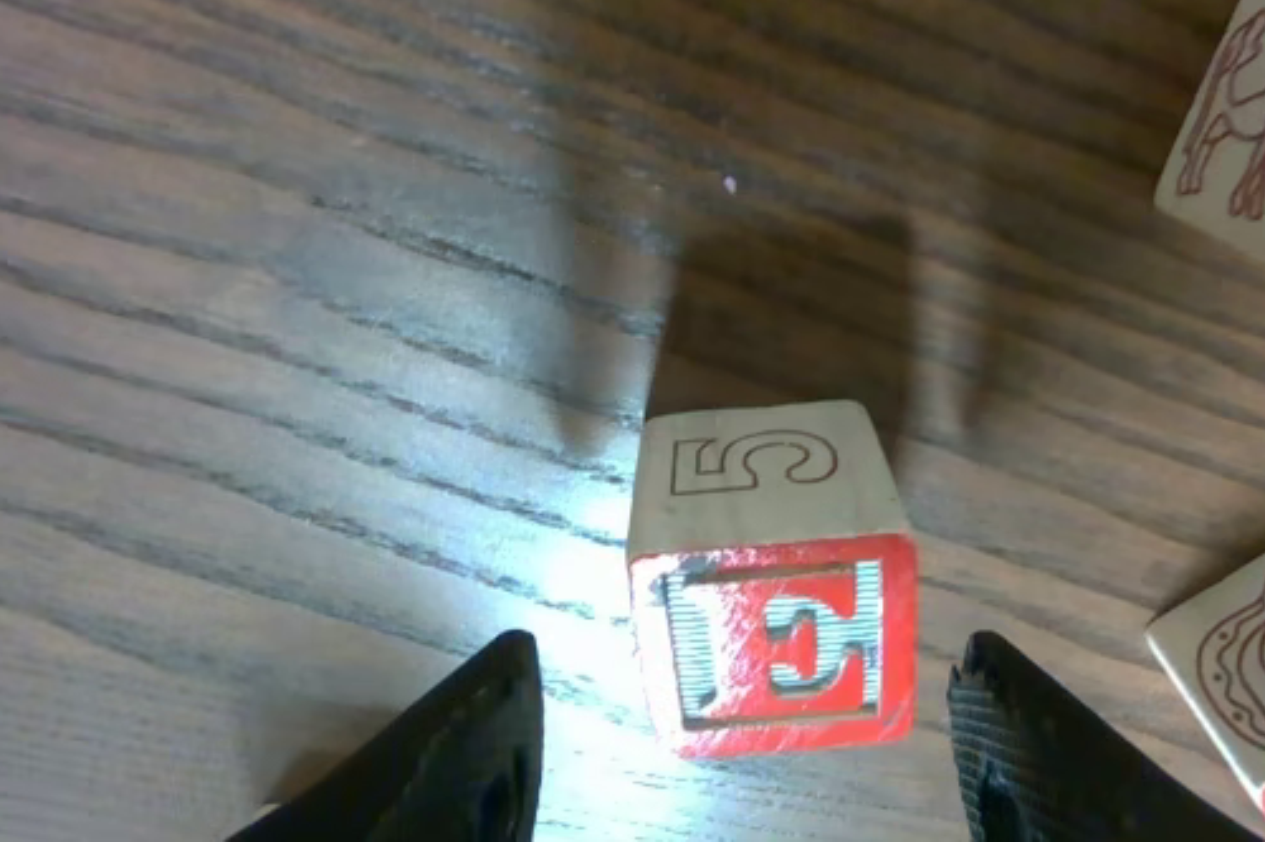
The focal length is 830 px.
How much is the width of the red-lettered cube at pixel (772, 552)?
Approximately 3 centimeters.
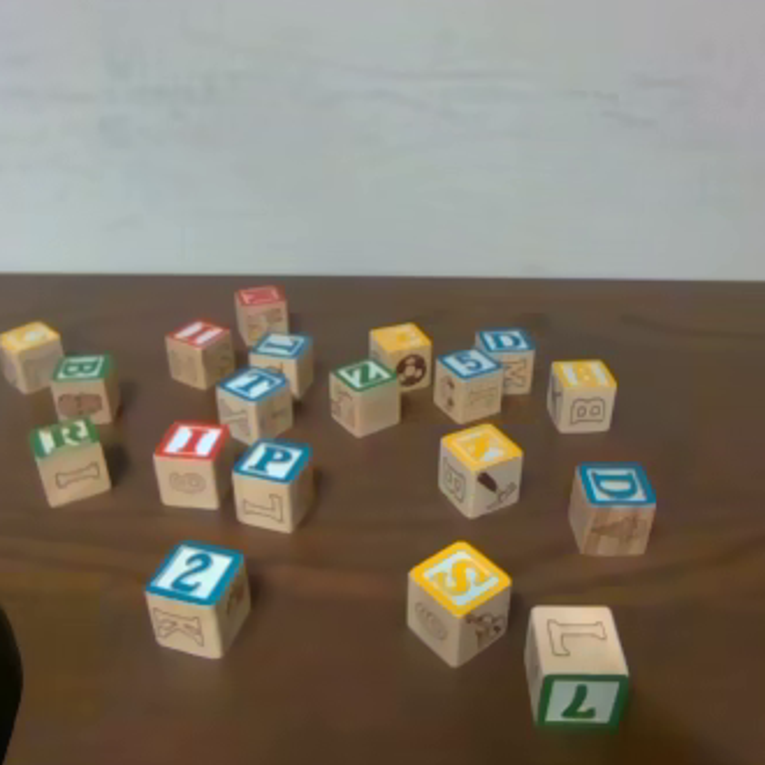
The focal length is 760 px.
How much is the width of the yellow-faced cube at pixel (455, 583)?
Approximately 4 centimeters.
